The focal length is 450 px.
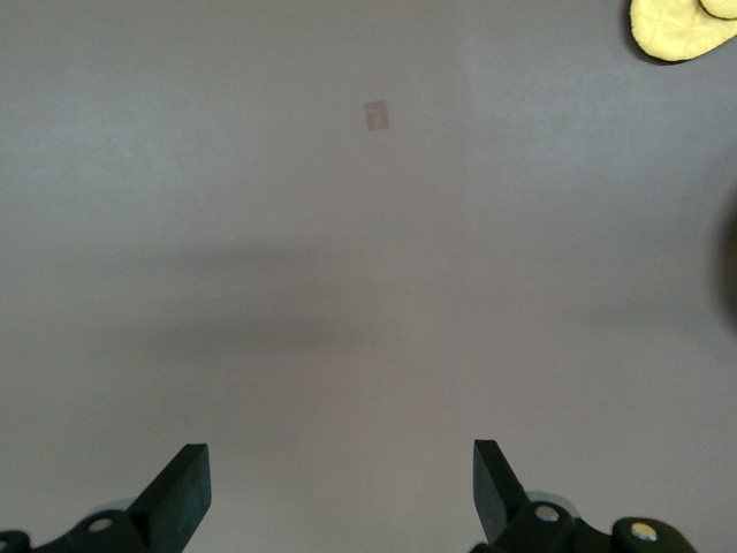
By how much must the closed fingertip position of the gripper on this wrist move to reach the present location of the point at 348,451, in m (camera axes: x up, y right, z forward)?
(-0.159, -0.021, 0.417)

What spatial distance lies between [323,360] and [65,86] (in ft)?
1.435

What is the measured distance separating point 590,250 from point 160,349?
1.764ft

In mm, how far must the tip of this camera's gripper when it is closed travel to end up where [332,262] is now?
375

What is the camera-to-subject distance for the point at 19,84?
20.18 inches

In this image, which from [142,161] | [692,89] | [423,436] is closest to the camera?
[692,89]

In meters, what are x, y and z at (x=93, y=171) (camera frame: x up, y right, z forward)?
(0.132, -0.332, 0.527)

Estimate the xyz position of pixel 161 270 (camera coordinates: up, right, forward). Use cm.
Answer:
(1.4, -25.9, 54.8)

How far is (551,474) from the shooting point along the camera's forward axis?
1.856 feet

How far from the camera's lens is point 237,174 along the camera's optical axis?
514mm

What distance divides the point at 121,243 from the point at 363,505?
459 millimetres

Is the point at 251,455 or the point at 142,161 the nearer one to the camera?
the point at 142,161

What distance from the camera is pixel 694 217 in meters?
0.486

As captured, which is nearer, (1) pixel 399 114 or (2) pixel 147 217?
(1) pixel 399 114

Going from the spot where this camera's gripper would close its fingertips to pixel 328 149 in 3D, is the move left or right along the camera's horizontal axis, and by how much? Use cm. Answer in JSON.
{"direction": "left", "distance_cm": 3.8}

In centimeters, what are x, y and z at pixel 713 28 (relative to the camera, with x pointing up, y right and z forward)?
(24.6, 33.2, 43.2)

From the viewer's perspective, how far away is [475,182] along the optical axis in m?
0.497

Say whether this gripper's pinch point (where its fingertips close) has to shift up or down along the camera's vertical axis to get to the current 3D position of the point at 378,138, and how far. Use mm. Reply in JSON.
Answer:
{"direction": "up", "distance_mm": 220}

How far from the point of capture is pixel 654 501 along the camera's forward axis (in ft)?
1.847

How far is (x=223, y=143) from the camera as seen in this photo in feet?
1.668

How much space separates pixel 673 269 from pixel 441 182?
279 mm

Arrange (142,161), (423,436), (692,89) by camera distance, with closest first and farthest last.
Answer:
(692,89) < (142,161) < (423,436)

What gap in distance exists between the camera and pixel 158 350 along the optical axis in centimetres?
57.2

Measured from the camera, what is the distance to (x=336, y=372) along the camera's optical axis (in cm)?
55.8

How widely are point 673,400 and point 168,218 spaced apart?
64.5 cm

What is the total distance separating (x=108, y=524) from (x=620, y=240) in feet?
1.741

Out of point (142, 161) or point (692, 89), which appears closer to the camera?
point (692, 89)
